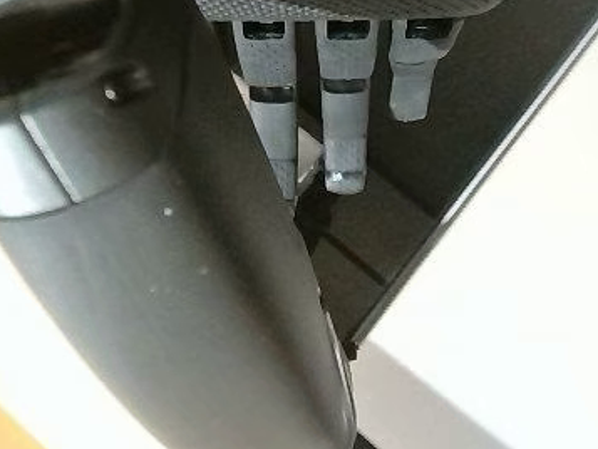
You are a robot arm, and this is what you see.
**What's the depth of pixel <262, 312> in this frame? Tell me briefly.**
Close to 71 millimetres.

**Which of the two, pixel <441, 42> or pixel <230, 304>, is further from the camera? Tell me briefly.**
That would be pixel <441, 42>.

**What is the distance between the camera and pixel <237, 381>? Tell me briefly.**
Approximately 75 millimetres.

